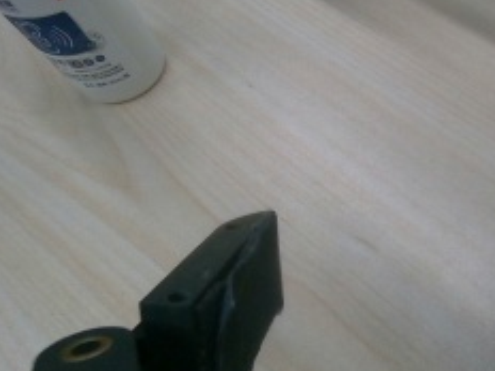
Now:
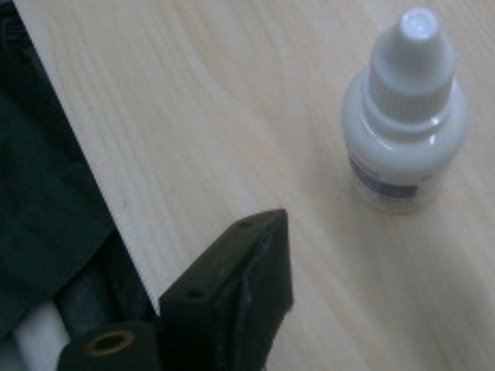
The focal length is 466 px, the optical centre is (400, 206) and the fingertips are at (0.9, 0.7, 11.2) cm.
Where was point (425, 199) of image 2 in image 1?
[147, 77]
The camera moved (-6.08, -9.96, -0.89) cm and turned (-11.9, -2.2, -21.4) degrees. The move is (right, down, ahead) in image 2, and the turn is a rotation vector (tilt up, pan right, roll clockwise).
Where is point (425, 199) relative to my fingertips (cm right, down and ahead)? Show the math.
In image 1: (147, 77)
Lens distortion: small
With the camera's turn undone = (147, 77) rotated by (11.9, 2.2, 21.4) degrees = (232, -121)
Disparity in y = -121 − 199 = -320 px
Pixels from centre = -121 − 206 = -327 px
Depth = (focal length × move down − pixels from centre × move ahead) ÷ disparity = (466 × (-9.96) − (-327) × (-0.89)) ÷ (-320) = (-4641.36 − 291.03) ÷ (-320) = -4932.39 ÷ (-320) = 15.4 cm
Right of the camera = (x − centre x) × depth ÷ focal length = (425 − 400) × 15.4 ÷ 466 = 0.8 cm
Down from the camera = (y − centre y) × depth ÷ focal length = (199 − 206) × 15.4 ÷ 466 = -0.2 cm
Offset = (right, down, depth) − fingertips = (0.8, -0.2, 15.4) − (0.9, 0.7, 11.2) = (-0.1, -0.9, 4.2) cm
Is that point where the fingertips would close? no
